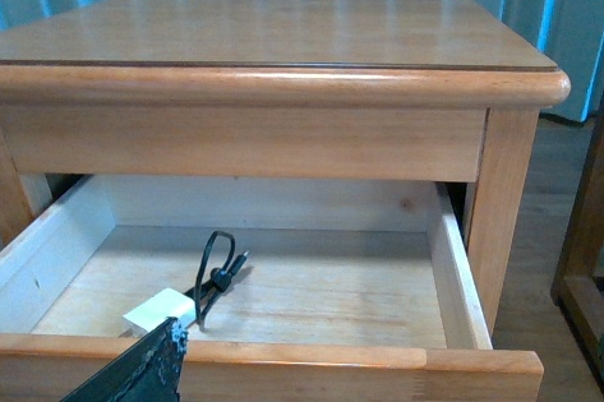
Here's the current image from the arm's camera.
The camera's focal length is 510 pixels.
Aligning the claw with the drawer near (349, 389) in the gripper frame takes 0.2 inches left and 5.2 inches down.
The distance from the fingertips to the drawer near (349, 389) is 6.5 inches.
